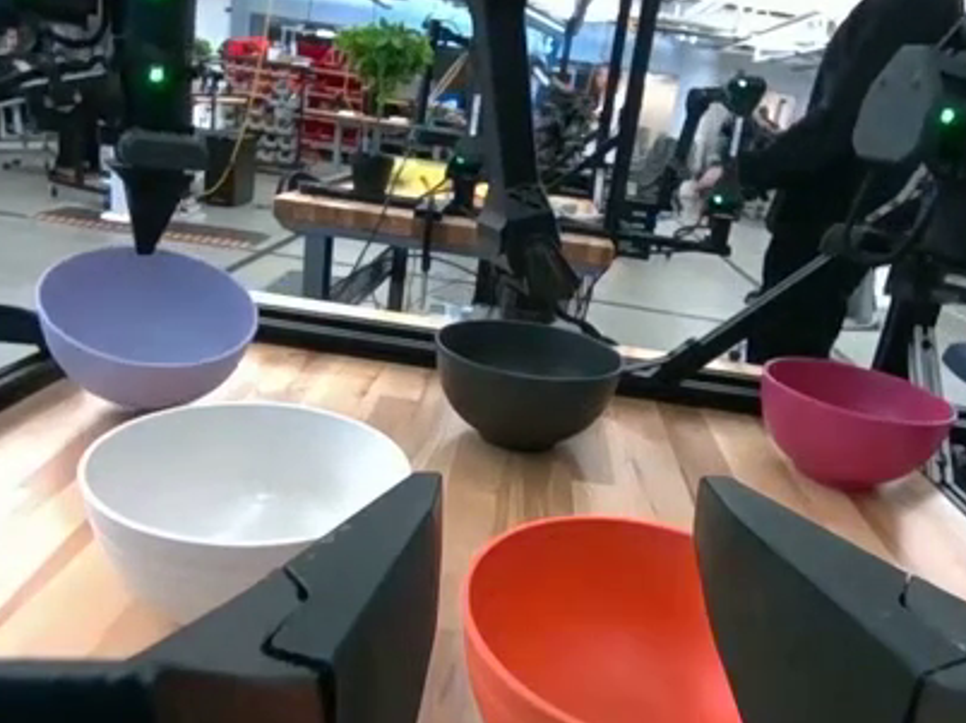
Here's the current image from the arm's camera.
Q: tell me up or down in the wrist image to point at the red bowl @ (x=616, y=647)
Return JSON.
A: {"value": "down"}
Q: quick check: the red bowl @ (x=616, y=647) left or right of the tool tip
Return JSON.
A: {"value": "right"}
